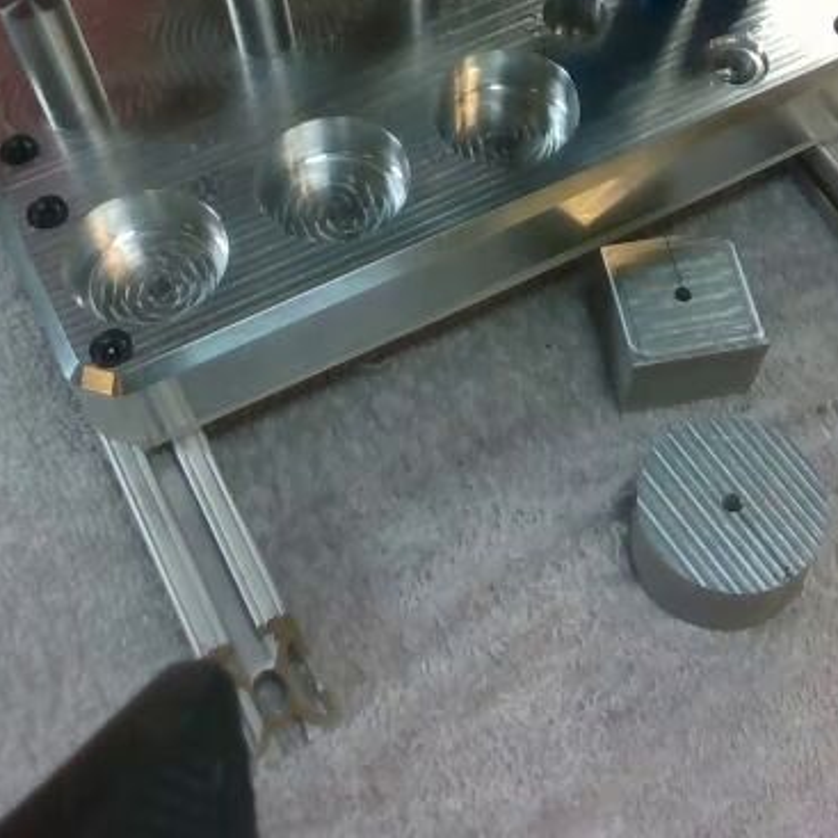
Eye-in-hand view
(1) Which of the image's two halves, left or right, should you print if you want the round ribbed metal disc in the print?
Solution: right
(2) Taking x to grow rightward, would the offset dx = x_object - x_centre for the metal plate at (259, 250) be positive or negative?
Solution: negative
